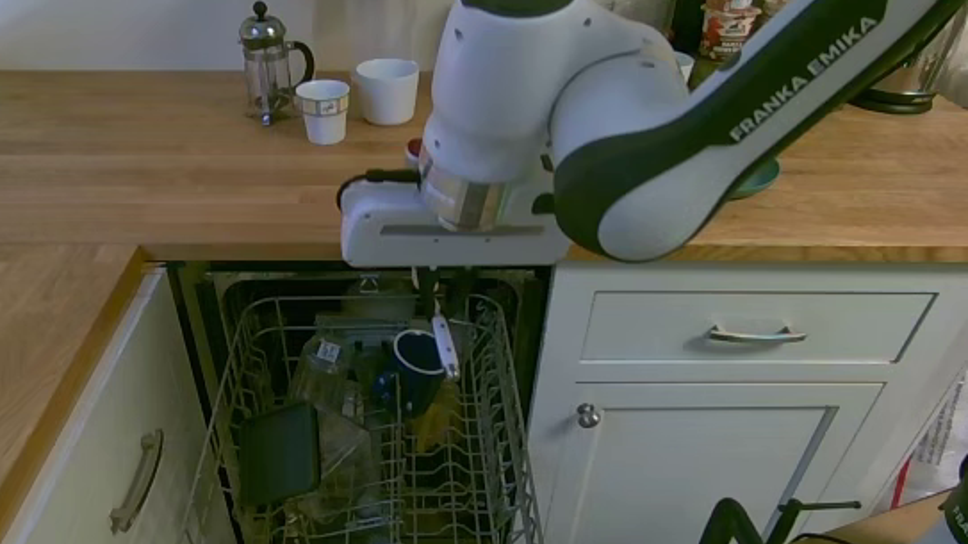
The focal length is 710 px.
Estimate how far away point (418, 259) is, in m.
0.62
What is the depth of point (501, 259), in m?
0.63
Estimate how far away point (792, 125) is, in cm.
39.3
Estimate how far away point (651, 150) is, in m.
0.41
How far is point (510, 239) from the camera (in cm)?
61.0
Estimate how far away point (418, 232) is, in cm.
59.5
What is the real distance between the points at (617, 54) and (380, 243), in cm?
23.6
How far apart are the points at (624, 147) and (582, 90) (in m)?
0.07
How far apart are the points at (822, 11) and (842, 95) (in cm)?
5.3
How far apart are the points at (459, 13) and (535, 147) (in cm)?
11.5
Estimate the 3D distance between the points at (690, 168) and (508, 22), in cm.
13.9
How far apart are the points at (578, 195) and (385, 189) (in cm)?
18.3
